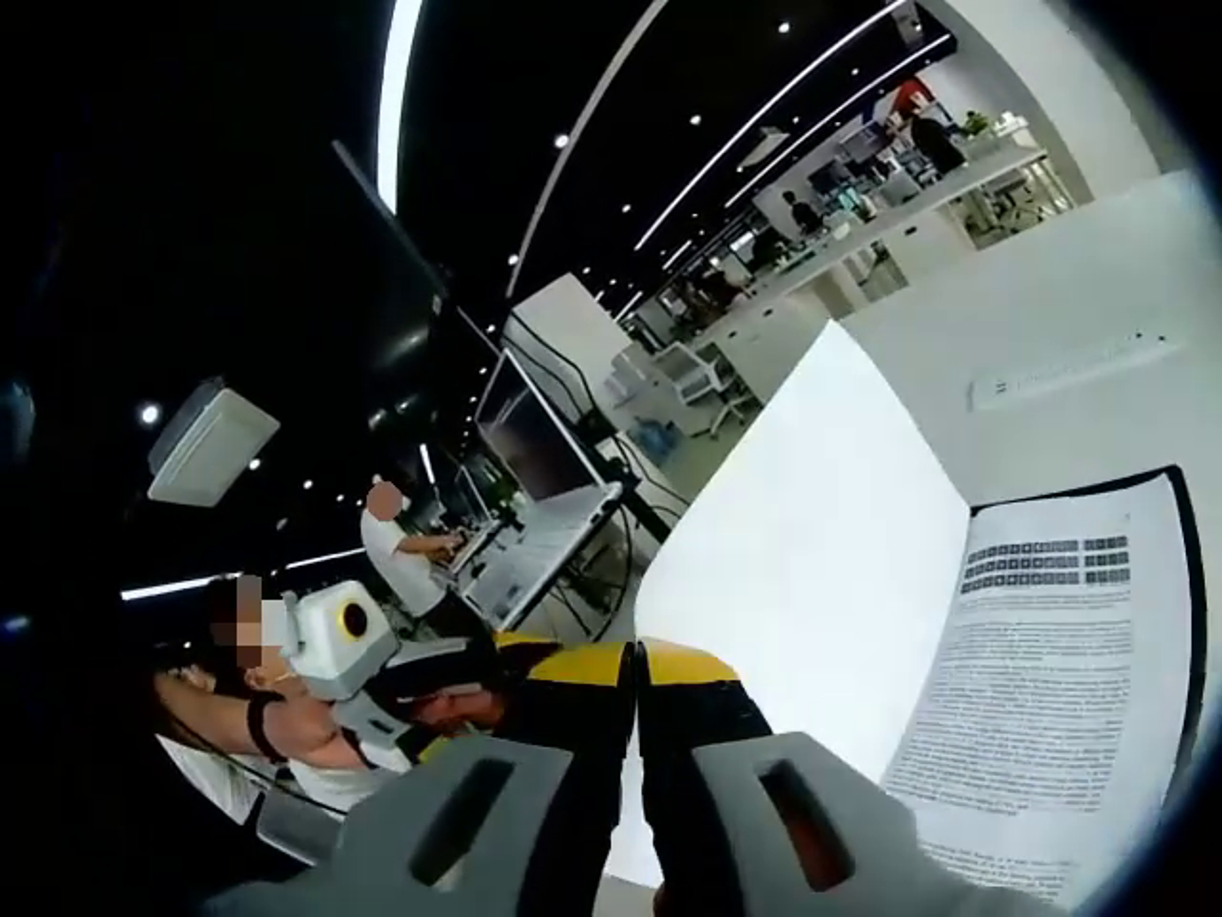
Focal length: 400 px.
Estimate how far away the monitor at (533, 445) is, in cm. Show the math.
Real size ≈ 22.0 cm
Edges: (488, 384), (568, 491)
Size in the image = √((568 − 488)² + (491 − 384)²) = 134 px
Depth = focal length × real size / size in the image = 400 × 22.0 / 134 = 65.7 cm
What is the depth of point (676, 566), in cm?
12.3
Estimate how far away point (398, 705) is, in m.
0.201
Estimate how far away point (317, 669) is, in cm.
16.6
